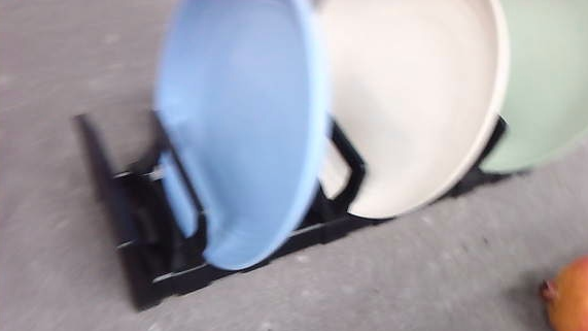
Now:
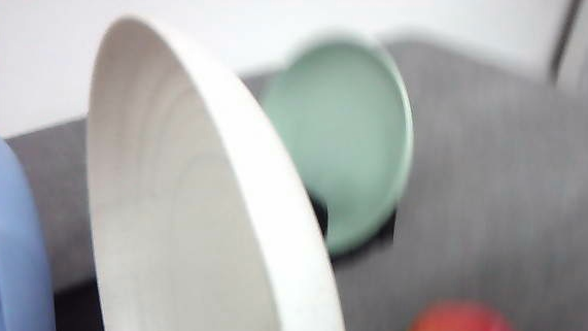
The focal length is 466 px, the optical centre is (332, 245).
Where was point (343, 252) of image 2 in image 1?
[488, 176]
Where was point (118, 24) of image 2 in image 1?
out of view
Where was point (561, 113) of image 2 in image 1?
out of view
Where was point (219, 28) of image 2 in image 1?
out of view
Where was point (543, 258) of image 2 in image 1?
out of view
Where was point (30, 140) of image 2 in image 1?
out of view
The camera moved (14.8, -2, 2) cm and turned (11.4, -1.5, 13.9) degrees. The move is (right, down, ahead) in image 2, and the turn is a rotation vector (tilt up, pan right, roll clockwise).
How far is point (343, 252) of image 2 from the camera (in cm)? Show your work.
Match in image 1: (488, 176)
Lens distortion: small
Without the rotation = (488, 176) rotated by (-11.4, 1.5, -13.9) degrees = (489, 232)
Disparity in x = 489 - 343 = 146 px
Pixels from centre = 489 - 332 = 157 px
Depth = (focal length * move right - pixels from centre * move ahead) / disparity = (466 * 14.8 - 157 * 2) / 146 = (6896.8 - 314) / 146 = 6582.8 / 146 = 45.1 cm
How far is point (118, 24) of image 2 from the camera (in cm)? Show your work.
Match in image 1: out of view, so can't triangulate
Depth by eye ~ 14.9 cm
